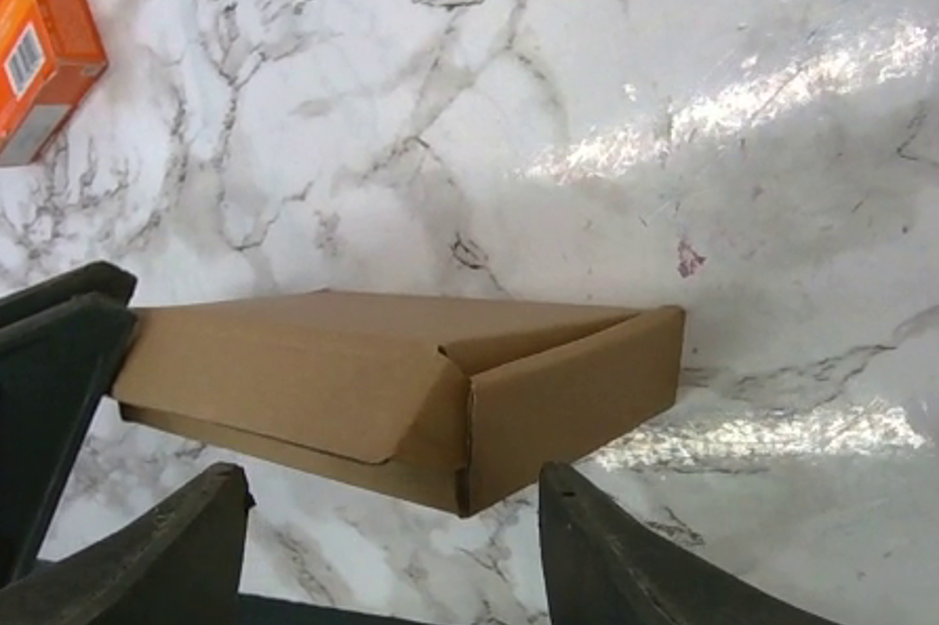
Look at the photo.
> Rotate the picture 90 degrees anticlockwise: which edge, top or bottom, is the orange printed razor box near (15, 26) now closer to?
bottom
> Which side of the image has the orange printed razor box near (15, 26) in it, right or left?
left
